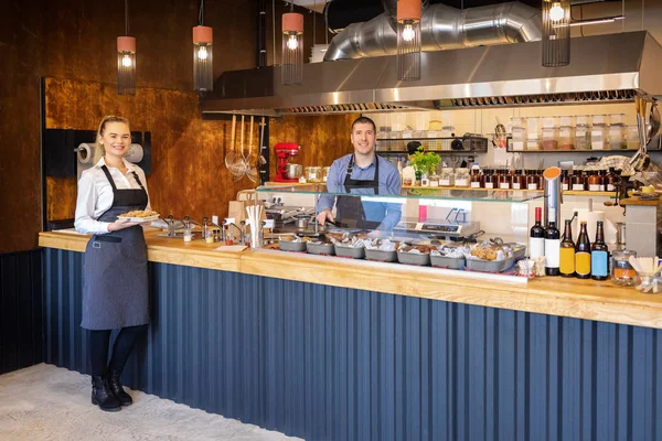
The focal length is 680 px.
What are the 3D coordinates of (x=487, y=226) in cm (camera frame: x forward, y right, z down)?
(311, 72, 3)

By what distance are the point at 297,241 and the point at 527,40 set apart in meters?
2.75

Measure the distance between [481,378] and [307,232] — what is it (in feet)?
3.84

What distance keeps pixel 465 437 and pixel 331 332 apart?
2.56ft

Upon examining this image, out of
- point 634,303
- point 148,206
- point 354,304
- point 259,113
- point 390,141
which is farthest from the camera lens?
point 390,141

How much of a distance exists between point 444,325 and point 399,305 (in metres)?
0.23

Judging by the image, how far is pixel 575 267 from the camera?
2785mm

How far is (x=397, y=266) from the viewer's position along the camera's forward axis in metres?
3.04

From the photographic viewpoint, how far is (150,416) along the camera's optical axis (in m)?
3.75

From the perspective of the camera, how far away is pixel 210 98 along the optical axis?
611 centimetres

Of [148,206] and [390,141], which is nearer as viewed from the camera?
[148,206]

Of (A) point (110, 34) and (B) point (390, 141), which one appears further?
(B) point (390, 141)

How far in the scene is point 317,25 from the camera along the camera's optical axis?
7527 millimetres

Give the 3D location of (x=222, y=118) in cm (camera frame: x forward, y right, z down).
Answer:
(632, -101, -95)

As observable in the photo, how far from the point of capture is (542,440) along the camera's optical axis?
2.70 meters

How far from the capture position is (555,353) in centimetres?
264

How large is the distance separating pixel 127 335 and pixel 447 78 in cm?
283

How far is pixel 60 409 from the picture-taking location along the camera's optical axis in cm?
388

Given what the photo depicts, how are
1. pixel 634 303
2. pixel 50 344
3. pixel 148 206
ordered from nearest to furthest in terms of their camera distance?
1. pixel 634 303
2. pixel 148 206
3. pixel 50 344

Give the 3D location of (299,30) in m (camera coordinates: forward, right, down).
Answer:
(4.07, -0.19, -1.14)

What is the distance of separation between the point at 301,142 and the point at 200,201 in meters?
1.61

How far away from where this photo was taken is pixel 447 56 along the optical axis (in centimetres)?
504

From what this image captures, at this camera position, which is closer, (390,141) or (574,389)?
(574,389)
